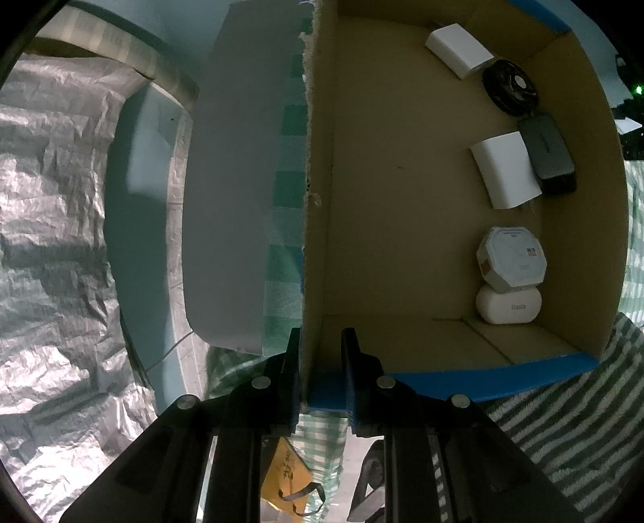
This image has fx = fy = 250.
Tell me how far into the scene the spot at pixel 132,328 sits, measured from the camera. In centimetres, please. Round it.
The camera is 38 centimetres from the spot at pixel 132,328.
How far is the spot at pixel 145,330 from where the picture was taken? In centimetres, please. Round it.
Somewhere near 43 centimetres.
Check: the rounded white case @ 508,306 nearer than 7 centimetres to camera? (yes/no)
No
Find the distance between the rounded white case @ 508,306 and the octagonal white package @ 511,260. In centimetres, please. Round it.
I'd say 4 centimetres.
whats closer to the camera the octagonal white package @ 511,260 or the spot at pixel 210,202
The nearer one is the octagonal white package @ 511,260.
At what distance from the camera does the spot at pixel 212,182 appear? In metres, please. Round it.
It's about 0.18 metres away.
